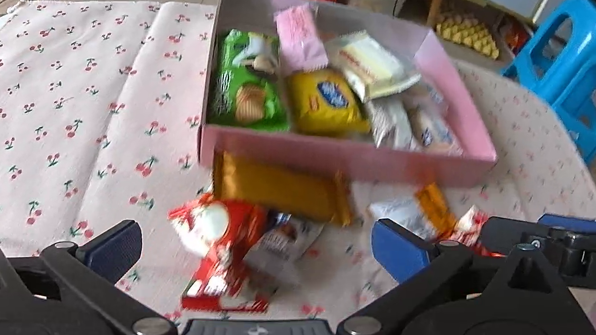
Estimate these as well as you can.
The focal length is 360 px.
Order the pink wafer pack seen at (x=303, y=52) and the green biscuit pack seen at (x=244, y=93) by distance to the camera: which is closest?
the green biscuit pack
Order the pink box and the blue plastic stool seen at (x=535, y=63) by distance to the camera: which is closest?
the pink box
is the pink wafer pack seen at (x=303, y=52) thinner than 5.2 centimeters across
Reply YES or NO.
YES
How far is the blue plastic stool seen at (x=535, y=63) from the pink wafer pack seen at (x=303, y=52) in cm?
about 111.0 centimeters
